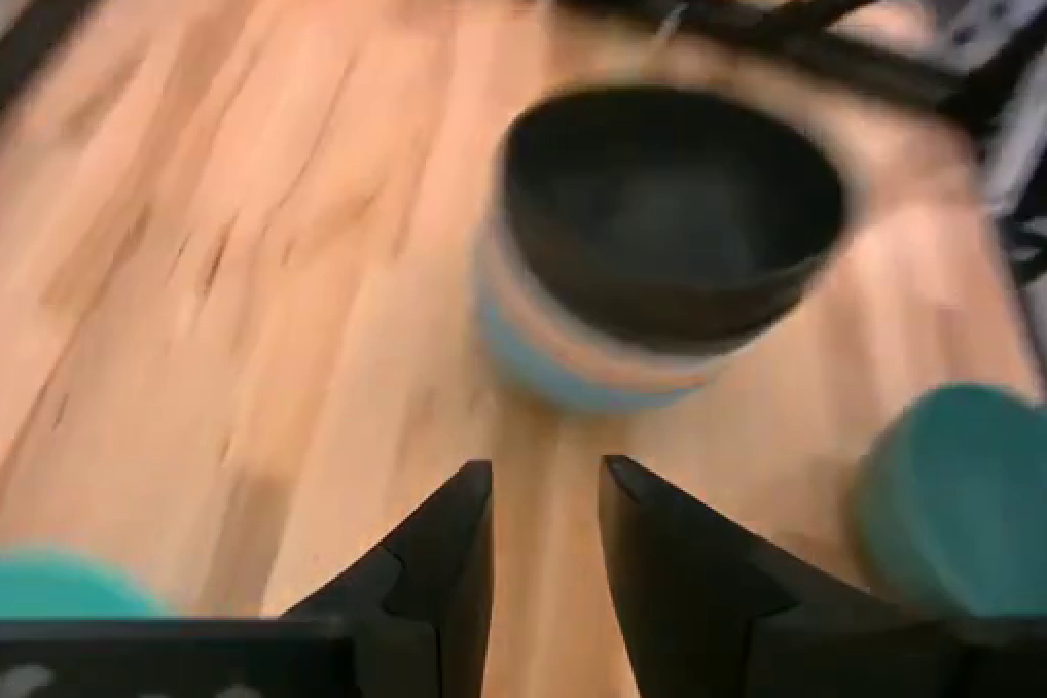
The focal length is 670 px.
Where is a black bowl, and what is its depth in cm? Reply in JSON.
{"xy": [673, 196], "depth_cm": 32.0}
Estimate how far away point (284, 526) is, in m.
0.321
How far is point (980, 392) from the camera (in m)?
0.377
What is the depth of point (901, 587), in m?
0.336
